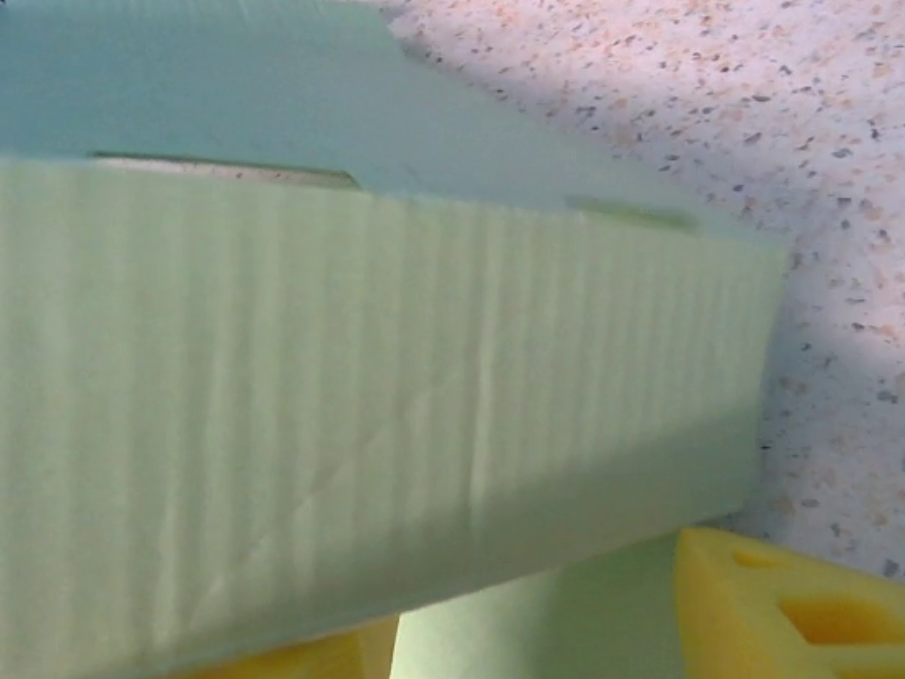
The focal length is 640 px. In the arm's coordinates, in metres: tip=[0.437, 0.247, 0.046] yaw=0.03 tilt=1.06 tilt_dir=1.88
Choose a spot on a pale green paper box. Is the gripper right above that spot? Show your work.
Pale green paper box: at (303, 409)
Going straight down, the gripper lands at: (535, 560)
Error right in the image ≈ 0.001 m
Error up in the image ≈ 0.005 m
Image right, in the arm's axes = (cos(yaw), sin(yaw)) = (cos(0.03), sin(0.03)) = (1.000, 0.030)
Image up, in the arm's axes = (-sin(yaw), cos(yaw)) = (-0.030, 1.000)
Move = error right × image right + error up × image up = 0.001 × (1.000, 0.030) + 0.005 × (-0.030, 1.000) = (0.001, 0.005) m
New position = tip + move = (0.437, 0.247) + (0.001, 0.005) = (0.438, 0.252) m
Distance to move = √(0.001² + 0.005²) = 0.005 m
Lined up (within 0.02 m)? 0.005 < 0.02, so yes
